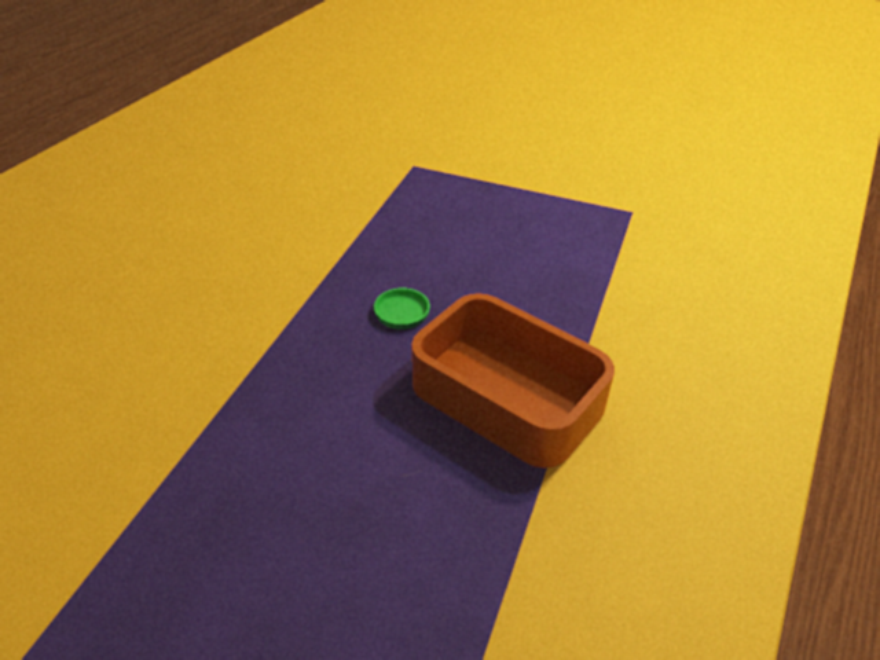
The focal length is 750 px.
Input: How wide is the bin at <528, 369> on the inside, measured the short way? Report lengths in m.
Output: 0.091
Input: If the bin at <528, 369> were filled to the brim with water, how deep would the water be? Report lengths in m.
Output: 0.041
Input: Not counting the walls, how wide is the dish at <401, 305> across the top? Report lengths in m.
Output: 0.051
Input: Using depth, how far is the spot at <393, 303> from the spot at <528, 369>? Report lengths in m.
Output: 0.158
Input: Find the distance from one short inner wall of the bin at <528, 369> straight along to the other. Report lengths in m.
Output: 0.143
